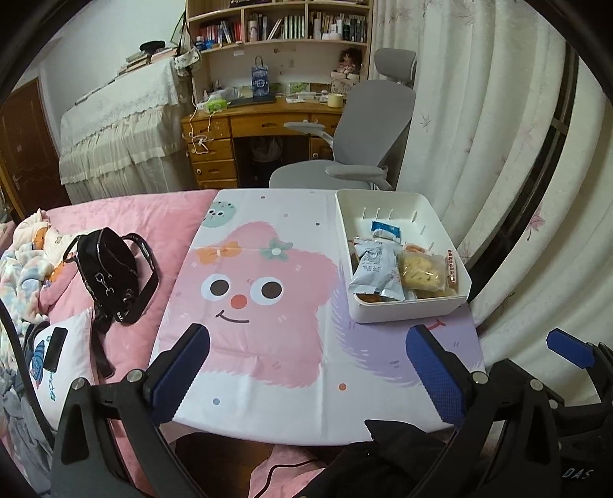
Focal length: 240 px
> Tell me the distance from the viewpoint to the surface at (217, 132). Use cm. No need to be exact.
approx. 126 cm
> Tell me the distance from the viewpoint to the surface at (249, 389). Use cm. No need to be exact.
approx. 34 cm
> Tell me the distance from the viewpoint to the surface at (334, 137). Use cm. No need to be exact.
approx. 112 cm
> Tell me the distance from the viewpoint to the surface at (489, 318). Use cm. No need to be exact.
approx. 42 cm
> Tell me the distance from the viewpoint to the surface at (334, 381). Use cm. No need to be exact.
approx. 35 cm
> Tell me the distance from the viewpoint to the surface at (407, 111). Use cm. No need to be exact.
approx. 70 cm
